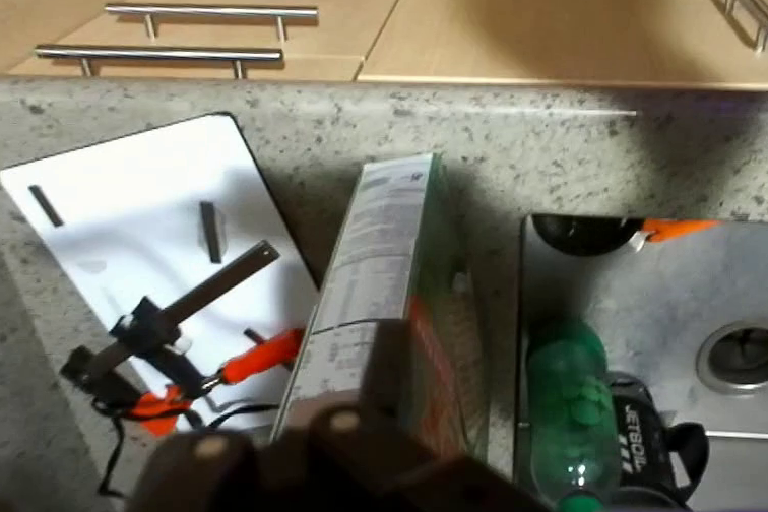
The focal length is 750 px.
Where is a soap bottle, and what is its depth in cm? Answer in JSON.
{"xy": [571, 406], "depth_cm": 70.9}
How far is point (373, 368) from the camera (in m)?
0.135
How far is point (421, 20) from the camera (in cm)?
75.6
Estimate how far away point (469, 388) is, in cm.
51.0
